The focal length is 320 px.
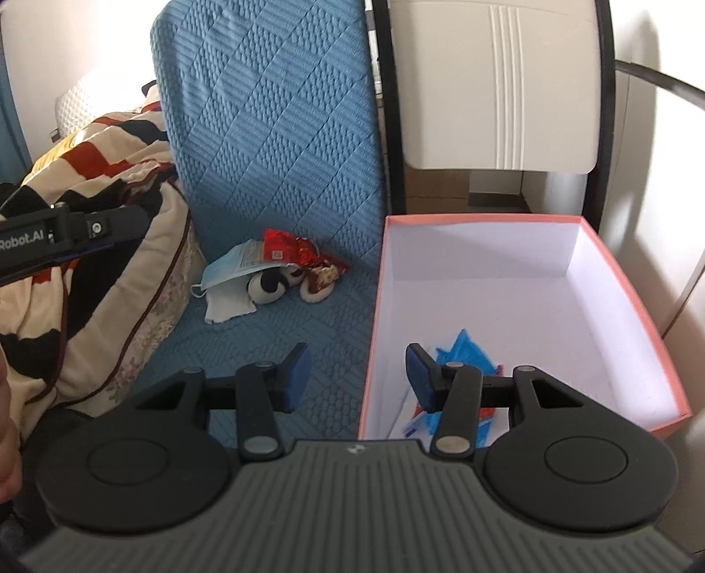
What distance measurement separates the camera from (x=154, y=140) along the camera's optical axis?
693 millimetres

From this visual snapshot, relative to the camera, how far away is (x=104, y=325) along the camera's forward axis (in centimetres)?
35.8

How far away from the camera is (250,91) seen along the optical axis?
1.326 ft

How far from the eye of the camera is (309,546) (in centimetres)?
3.3

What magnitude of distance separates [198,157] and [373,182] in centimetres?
29.6

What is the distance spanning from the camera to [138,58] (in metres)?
1.016

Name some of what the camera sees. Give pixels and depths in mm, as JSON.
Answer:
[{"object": "light-blue face mask", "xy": [231, 265], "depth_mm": 516}, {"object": "black-and-white plush toy", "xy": [269, 284], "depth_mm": 487}, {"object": "beige folded panel", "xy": [498, 84], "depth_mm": 345}, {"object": "blue wrapper", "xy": [465, 353], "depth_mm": 340}, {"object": "red packet", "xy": [284, 247], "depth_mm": 499}, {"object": "pink box", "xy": [630, 291], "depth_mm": 279}]

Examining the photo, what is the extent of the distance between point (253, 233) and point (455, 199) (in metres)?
0.637

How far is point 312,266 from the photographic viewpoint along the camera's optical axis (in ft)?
1.688

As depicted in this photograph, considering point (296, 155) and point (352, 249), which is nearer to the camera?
point (296, 155)

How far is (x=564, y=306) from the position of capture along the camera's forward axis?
0.426m

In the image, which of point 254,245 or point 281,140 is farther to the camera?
point 254,245

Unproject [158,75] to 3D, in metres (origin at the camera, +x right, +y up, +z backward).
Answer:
(-0.327, 0.319, -0.389)

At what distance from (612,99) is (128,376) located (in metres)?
0.823

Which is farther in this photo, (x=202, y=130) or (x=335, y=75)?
(x=202, y=130)

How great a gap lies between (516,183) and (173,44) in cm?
136.8

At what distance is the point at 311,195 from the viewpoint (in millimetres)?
490

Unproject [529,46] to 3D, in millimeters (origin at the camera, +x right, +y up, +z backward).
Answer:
(222, 289, -305)
